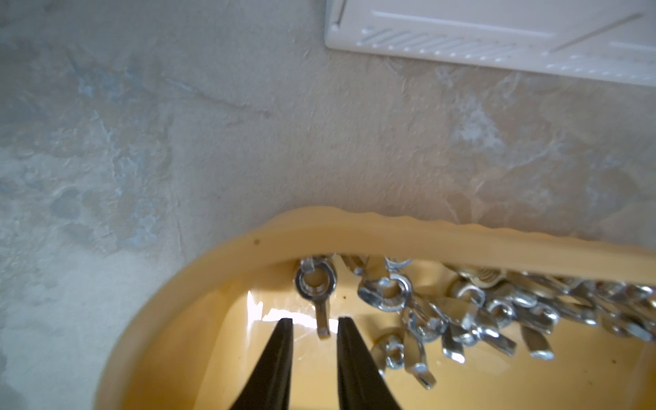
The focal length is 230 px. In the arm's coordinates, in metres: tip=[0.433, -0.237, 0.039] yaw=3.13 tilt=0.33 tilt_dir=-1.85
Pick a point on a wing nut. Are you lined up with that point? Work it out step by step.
Wing nut: pixel (315, 284)
Spot straight below the gripper: (315, 311)
Offset right in the image ≈ 0.000 m
Offset up in the image ≈ 0.012 m
Image right, in the arm's axes = (cos(yaw), sin(yaw)) = (cos(3.13), sin(3.13)) = (-1.000, 0.012)
Image up, in the arm's axes = (-sin(yaw), cos(yaw)) = (-0.012, -1.000)
Move = offset right × image right + offset up × image up = 0.000 × (-1.000, 0.012) + 0.012 × (-0.012, -1.000) = (0.000, -0.012) m
Target = tip + move = (0.433, -0.237) + (0.000, -0.012) = (0.433, -0.249) m
Length of the move = √(0.000² + (-0.012)²) = 0.012 m
Lined up (within 0.02 m)? 0.012 < 0.02, so yes
